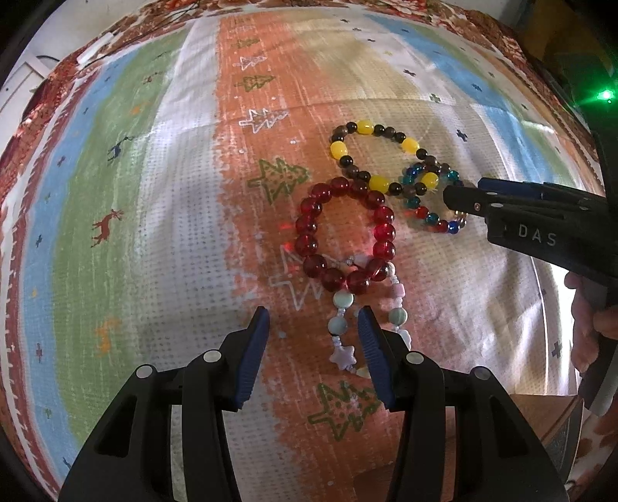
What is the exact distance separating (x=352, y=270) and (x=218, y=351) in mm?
85

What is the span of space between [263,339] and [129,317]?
0.297 ft

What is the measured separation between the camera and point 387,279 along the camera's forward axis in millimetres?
134

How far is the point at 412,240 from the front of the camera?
0.146 metres

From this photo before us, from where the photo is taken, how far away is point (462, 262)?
14.4cm

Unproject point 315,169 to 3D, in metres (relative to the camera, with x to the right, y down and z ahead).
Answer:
(0.002, -0.060, 0.159)

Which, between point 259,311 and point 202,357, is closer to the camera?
point 202,357

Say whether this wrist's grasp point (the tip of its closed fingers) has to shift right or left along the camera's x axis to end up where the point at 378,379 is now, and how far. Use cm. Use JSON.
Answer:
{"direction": "right", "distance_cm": 2.5}

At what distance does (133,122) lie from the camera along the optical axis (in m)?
0.166

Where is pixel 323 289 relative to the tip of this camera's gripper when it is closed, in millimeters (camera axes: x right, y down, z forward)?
(6, -16, 1)

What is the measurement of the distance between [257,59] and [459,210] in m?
0.274

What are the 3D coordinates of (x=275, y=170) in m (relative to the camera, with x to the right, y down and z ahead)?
(-0.026, -0.059, 0.156)

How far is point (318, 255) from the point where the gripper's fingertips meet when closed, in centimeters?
3.5

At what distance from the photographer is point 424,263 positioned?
0.463ft

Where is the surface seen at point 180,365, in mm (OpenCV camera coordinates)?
(-74, 62, 107)

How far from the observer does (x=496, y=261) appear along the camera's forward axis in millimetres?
146

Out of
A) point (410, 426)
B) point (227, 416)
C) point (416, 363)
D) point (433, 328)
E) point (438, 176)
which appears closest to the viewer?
point (410, 426)

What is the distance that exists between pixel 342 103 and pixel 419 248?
0.476 feet

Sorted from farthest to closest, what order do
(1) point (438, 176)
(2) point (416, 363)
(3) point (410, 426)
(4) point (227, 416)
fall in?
1. (1) point (438, 176)
2. (4) point (227, 416)
3. (2) point (416, 363)
4. (3) point (410, 426)

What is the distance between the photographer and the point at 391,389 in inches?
2.56

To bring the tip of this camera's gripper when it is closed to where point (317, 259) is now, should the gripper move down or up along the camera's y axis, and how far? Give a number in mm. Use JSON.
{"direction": "up", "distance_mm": 32}

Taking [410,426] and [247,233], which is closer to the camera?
[410,426]

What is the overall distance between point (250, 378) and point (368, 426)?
0.260 feet

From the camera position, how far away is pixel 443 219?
151 mm

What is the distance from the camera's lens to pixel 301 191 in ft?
0.499

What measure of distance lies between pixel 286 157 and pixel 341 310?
0.365 ft
